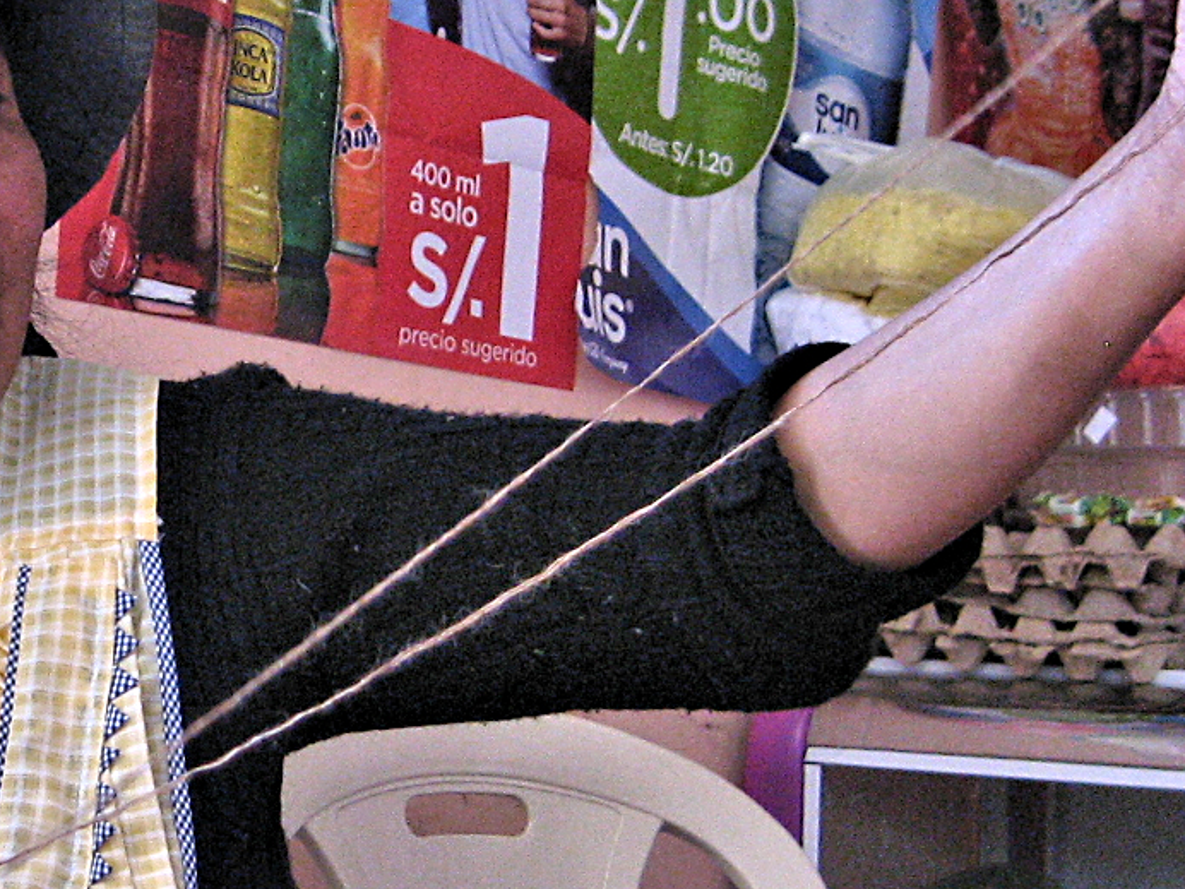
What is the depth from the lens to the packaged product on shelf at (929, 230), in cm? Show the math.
Opposite edges: (792, 281), (1068, 181)
Physical span across the view ~ 21.8 cm
Span in pixels = sqrt((1068 - 792)**2 + (281 - 181)**2) = 294 px
Focal length ~ 2130 px
Distance from the camera = focal length * physical span / span in pixels = 2130 * 21.8 / 294 = 157.9 cm
